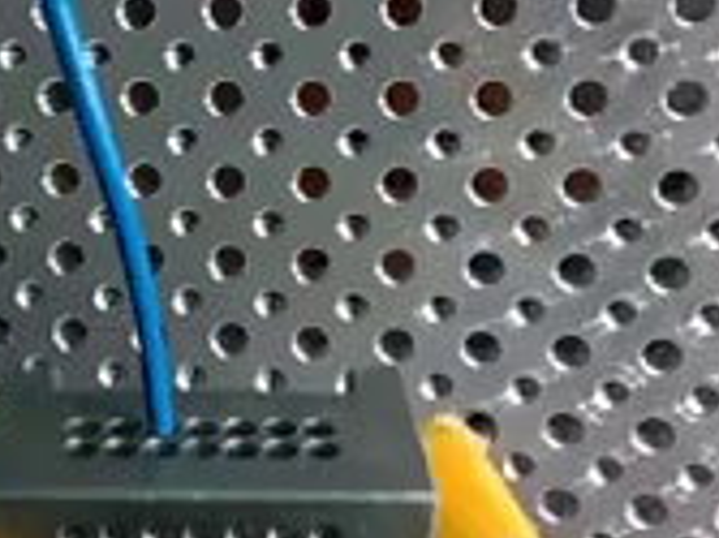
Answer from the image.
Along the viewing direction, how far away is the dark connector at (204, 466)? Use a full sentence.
The distance from the camera to the dark connector at (204, 466) is 11.4 cm.
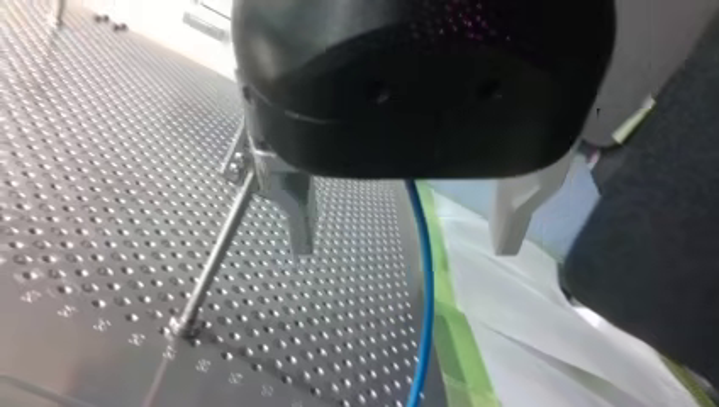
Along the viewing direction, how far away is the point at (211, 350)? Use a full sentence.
The distance from the camera to the point at (211, 350) is 31.3 cm.
